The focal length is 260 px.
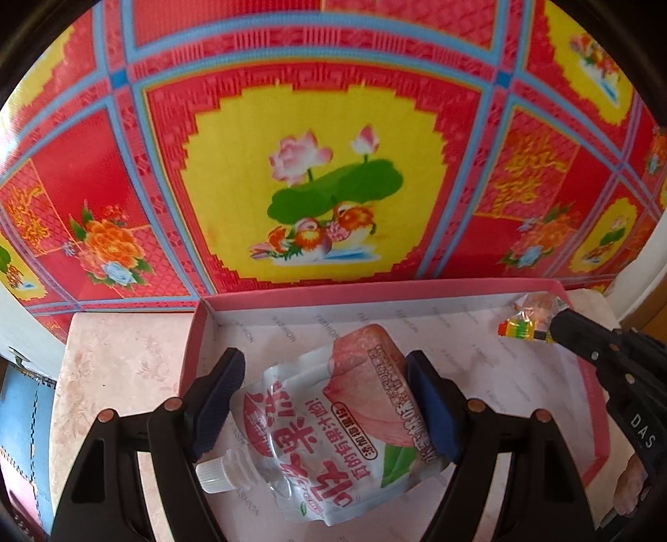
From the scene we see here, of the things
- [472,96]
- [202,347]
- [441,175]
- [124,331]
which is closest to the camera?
[472,96]

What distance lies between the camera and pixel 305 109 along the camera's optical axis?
74 mm

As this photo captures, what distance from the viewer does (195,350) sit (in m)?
0.12

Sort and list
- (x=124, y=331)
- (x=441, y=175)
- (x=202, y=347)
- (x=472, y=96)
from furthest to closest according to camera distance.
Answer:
(x=124, y=331)
(x=202, y=347)
(x=441, y=175)
(x=472, y=96)

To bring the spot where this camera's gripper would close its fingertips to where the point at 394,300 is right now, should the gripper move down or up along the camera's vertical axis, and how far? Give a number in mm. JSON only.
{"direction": "up", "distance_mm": 25}

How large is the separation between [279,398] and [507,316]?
0.609 feet

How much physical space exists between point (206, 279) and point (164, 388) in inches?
3.03

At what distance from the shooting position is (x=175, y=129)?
7.1 cm

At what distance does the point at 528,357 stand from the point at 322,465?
178 mm

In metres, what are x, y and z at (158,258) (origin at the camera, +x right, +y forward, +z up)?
(-0.094, 0.123, 0.015)

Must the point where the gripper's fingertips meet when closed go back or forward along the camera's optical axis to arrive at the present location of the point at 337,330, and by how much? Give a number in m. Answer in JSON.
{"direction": "forward", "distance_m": 0.027}

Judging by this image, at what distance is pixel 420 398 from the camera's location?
0.278 feet

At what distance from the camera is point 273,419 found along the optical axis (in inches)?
3.10

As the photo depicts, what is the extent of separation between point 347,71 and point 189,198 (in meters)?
0.08

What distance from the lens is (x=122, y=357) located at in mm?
138

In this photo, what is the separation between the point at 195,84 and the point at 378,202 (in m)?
0.09

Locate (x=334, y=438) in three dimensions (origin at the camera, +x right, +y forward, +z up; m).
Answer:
(0.004, 0.074, -0.052)

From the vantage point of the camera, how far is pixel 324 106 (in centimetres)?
7.4

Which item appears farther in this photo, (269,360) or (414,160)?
(269,360)

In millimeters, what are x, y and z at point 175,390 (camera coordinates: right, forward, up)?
(-92, 130, -67)

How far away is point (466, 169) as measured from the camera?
0.313ft

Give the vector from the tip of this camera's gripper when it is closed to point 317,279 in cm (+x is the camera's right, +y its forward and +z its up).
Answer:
(-0.3, 2.1, 3.7)

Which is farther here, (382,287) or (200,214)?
(382,287)

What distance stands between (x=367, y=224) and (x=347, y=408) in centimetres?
8.4

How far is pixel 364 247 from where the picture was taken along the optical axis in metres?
0.13

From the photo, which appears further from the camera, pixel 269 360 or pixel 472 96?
pixel 269 360

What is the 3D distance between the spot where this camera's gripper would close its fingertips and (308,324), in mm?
31
